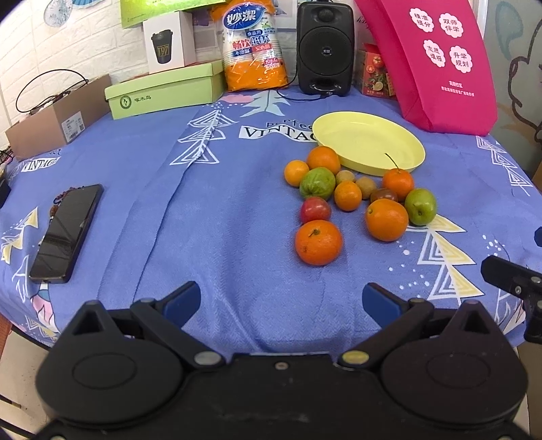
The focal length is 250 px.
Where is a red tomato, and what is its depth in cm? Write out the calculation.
Location: (315, 210)
Opposite edges: (300, 211), (330, 207)
Size in pixels = √((330 - 300)² + (211 - 207)²) = 30 px
True size ≈ 3.1 cm
Depth = focal length × true size / size in pixels = 250 × 3.1 / 30 = 25.8 cm
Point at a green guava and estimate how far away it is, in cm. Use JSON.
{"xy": [317, 183], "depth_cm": 27.8}
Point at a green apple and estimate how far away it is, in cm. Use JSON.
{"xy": [419, 206], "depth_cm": 24.4}
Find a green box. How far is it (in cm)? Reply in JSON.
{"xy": [162, 90], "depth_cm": 49.4}
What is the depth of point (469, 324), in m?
0.071
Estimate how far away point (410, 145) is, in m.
0.384
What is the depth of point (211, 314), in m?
0.201
